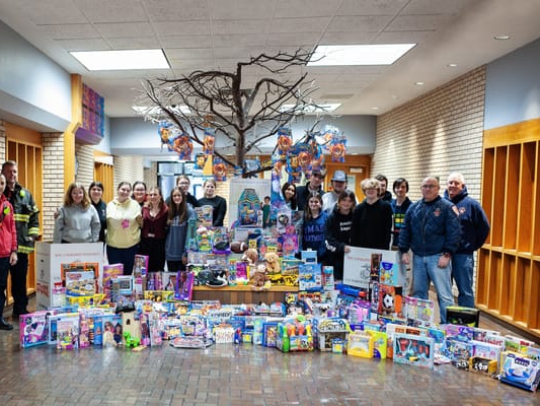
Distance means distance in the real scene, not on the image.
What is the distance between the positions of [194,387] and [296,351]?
1061mm

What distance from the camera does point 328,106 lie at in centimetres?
870

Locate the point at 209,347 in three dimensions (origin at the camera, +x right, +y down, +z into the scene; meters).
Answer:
(-0.55, 1.30, 3.95)

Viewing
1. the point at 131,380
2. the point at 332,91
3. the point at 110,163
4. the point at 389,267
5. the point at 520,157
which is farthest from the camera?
the point at 110,163

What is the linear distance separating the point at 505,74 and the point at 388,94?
8.90 feet

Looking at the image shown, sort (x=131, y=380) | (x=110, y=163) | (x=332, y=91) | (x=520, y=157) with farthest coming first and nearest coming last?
(x=110, y=163), (x=332, y=91), (x=520, y=157), (x=131, y=380)

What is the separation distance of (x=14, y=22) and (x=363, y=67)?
169 inches

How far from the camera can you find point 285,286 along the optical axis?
4548 millimetres

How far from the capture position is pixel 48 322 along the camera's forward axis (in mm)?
3964

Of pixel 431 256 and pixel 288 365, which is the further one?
pixel 431 256

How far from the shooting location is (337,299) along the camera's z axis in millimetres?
4538

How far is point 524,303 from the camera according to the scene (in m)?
5.12

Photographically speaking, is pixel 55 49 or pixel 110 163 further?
pixel 110 163

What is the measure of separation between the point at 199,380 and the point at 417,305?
2.09 m

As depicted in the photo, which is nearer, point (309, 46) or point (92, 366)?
point (92, 366)

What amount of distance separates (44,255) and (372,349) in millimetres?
3423

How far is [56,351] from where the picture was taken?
3817 millimetres

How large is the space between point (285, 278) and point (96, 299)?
1.93 meters

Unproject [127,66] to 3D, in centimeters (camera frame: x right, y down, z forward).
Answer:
(-199, -189, 608)

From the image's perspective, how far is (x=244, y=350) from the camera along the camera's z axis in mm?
3892

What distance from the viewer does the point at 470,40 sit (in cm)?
500

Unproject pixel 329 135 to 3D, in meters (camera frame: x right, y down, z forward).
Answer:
(0.71, -0.81, 5.30)

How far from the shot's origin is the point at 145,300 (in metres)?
4.28
